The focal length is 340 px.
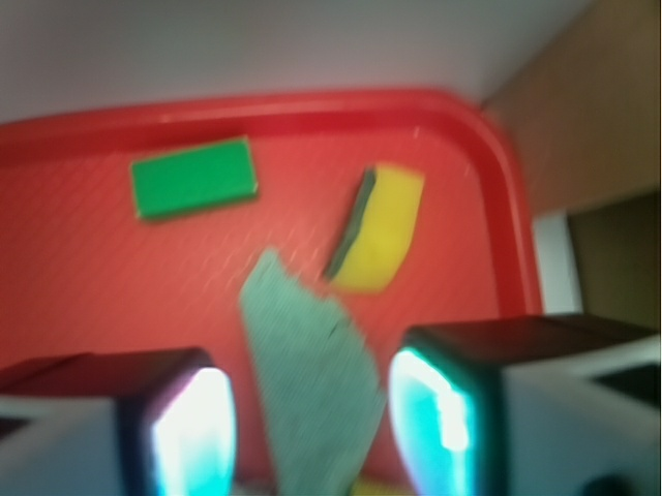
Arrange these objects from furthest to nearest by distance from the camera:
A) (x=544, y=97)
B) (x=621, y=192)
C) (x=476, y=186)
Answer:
(x=476, y=186), (x=544, y=97), (x=621, y=192)

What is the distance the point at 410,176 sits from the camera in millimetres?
162

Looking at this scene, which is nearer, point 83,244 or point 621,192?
point 621,192

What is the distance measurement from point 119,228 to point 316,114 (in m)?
0.12

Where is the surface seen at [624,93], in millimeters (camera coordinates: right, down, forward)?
(121, -62, 118)

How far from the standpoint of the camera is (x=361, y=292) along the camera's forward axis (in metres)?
0.18

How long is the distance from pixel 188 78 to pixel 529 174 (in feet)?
0.58

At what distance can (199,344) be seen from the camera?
169 millimetres

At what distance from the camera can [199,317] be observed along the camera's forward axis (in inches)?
6.70

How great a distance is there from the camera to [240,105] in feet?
0.56

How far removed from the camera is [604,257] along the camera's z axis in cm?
17.9

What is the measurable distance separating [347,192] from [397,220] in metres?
0.04

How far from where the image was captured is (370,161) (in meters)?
0.19

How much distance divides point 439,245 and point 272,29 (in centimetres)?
13.2

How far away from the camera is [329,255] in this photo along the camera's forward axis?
0.18 meters

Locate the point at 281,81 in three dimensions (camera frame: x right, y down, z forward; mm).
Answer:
(-16, -84, 165)

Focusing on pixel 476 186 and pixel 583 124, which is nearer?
pixel 583 124

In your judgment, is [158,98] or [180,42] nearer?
[180,42]

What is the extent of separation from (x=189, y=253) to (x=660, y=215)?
23.2cm

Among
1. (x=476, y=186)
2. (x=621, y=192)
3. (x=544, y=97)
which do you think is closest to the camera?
(x=621, y=192)

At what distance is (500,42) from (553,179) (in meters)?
0.07

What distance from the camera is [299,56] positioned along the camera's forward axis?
0.494ft

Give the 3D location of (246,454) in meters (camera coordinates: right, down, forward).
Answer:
(-0.033, 0.099, 0.164)
